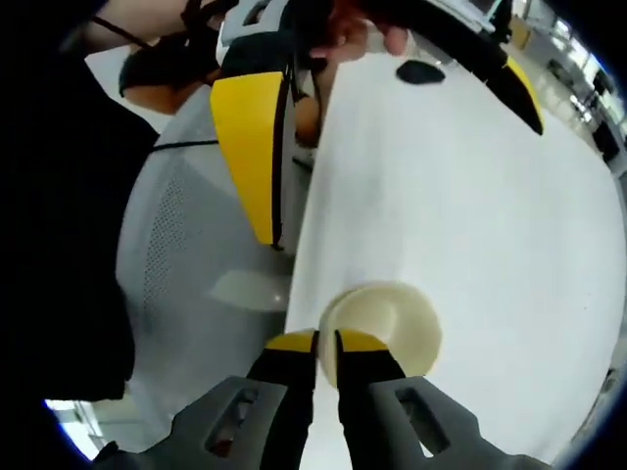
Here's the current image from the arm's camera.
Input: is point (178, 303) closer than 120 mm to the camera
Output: Nope.
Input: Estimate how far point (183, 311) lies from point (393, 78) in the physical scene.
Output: The estimated distance from point (183, 311) to point (393, 78) is 470 mm.
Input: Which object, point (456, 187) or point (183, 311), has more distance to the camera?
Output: Comparing how far point (456, 187) and point (183, 311) are from the camera, the farther is point (456, 187).
